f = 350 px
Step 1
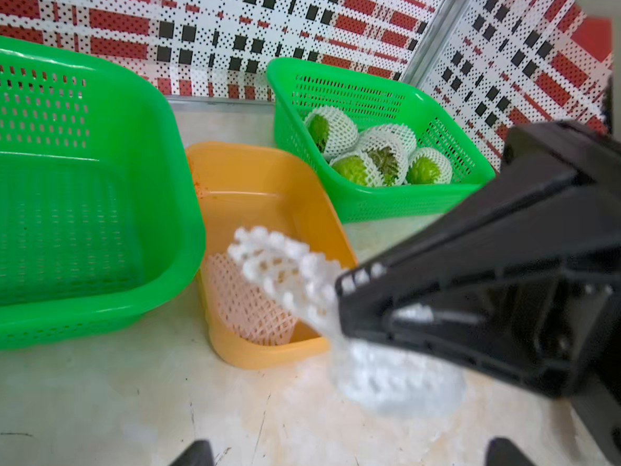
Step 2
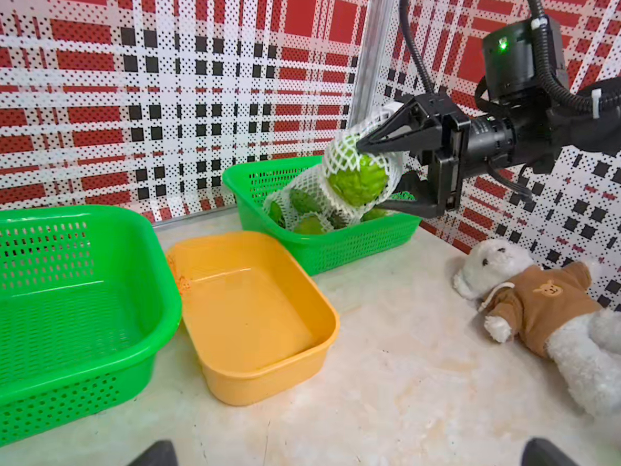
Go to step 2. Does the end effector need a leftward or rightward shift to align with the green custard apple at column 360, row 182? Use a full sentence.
Relative to my fingers, the green custard apple at column 360, row 182 is on my right.

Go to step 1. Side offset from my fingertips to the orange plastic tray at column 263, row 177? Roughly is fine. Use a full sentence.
The off-center distance of the orange plastic tray at column 263, row 177 from the gripper centerline is 4in to the left.

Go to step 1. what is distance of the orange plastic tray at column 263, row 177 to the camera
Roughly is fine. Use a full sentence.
The distance from the camera to the orange plastic tray at column 263, row 177 is 18in.

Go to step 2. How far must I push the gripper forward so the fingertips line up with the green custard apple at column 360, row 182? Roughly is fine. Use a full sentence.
Depth-wise, along the approach, the green custard apple at column 360, row 182 lies in front of the fingers by 12in.

